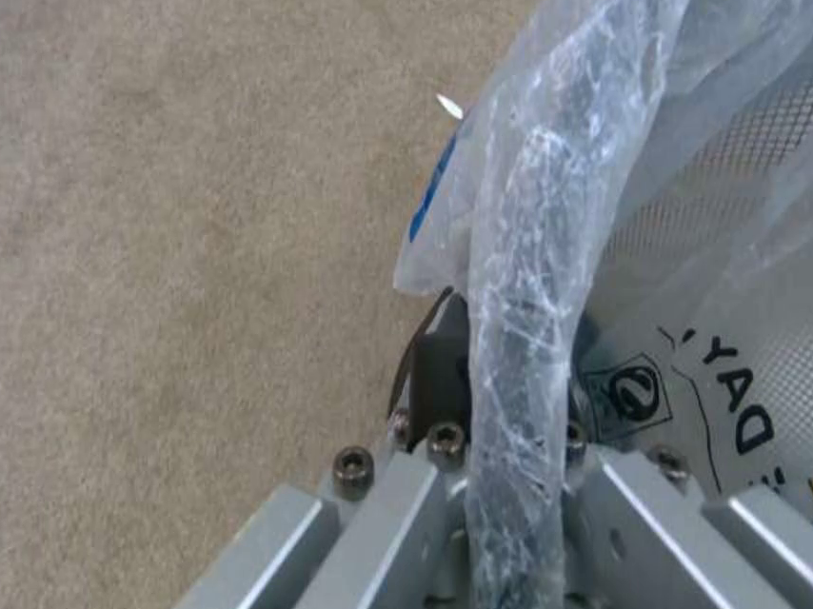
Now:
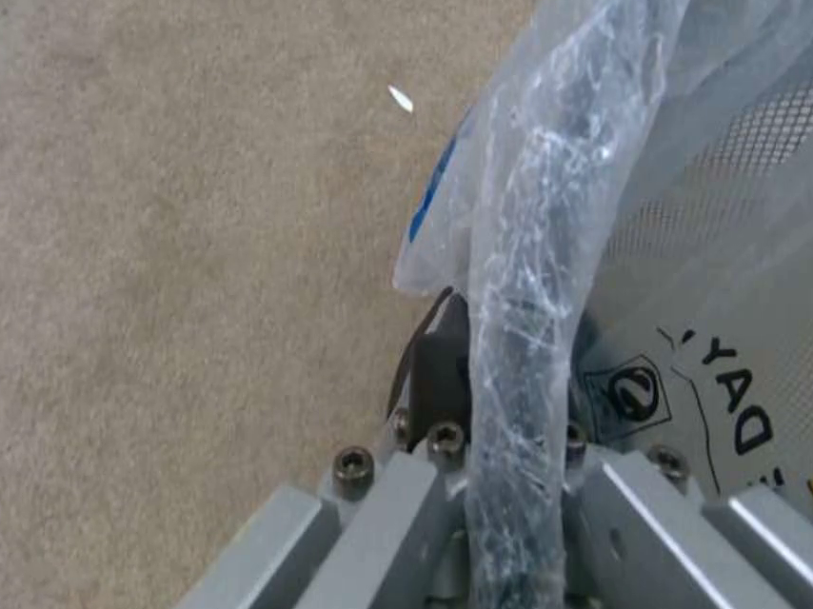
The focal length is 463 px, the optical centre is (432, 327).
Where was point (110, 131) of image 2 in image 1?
[166, 162]
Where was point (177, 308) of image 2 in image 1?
[236, 334]
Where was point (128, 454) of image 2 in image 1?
[193, 482]
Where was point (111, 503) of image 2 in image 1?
[180, 532]
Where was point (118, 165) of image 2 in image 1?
[175, 195]
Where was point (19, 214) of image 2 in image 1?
[85, 250]
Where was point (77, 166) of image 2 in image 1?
[136, 199]
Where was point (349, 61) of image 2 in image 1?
[396, 72]
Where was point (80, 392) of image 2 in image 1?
[146, 422]
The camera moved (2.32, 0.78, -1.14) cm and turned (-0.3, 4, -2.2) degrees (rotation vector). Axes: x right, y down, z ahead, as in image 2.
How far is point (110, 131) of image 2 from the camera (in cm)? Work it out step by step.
In image 1: (166, 162)
Lens distortion: small, but non-square pixels can throw off triangulation
Estimated depth: about 42.3 cm
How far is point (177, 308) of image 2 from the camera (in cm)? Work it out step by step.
In image 1: (236, 334)
Lens distortion: small
With the camera's turn undone = (236, 334) rotated by (0.3, -4, 2.2) degrees = (197, 323)
Shift in x = 197 - 177 = 20 px
Pixels from centre = 197 - 432 = -235 px
Depth = (focal length * move right - pixels from centre * move ahead) / shift = (463 * 2.32 - (-235) * (-1.14)) / 20 = (1074.16 - 267.9) / 20 = 806.26 / 20 = 40.3 cm
